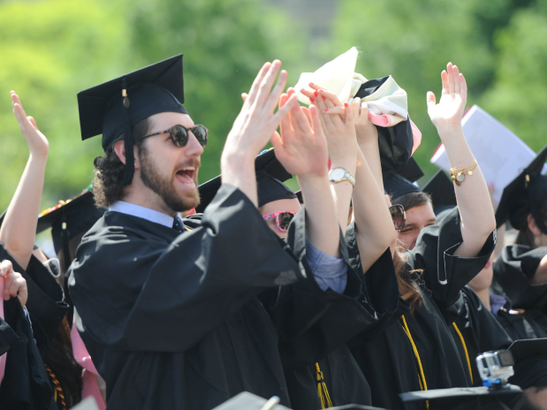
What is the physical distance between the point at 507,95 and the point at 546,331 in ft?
54.6

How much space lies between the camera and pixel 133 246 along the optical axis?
5.09 meters

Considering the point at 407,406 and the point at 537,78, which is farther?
the point at 537,78

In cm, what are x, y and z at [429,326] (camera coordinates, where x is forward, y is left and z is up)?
(655, -73, -57)

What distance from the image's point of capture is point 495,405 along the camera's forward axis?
4.89 m

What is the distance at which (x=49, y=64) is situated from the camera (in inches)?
2503

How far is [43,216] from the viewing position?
339 inches

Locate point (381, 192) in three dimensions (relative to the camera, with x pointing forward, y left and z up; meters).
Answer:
(5.90, -0.45, 0.05)

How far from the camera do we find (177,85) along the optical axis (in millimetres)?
6343

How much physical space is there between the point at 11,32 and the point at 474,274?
6979 cm

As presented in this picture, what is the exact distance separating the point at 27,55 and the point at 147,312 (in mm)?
59782

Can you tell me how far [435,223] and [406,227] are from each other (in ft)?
0.77

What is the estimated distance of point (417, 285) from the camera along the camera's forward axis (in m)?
6.50

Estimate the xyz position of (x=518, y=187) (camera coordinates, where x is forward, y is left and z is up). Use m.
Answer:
(9.61, -1.68, 0.12)

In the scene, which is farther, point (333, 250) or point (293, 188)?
point (293, 188)

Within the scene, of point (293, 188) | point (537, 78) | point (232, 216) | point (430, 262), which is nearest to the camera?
point (232, 216)

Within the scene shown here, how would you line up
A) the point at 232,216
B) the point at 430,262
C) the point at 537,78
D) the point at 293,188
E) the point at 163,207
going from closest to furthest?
the point at 232,216 < the point at 163,207 < the point at 430,262 < the point at 537,78 < the point at 293,188

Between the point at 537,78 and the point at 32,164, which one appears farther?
the point at 537,78

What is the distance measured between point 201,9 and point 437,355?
32.2 m

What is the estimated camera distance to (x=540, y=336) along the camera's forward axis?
8.75m

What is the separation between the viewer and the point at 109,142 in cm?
595

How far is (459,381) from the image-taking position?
6524 millimetres

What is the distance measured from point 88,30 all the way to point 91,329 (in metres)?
47.7
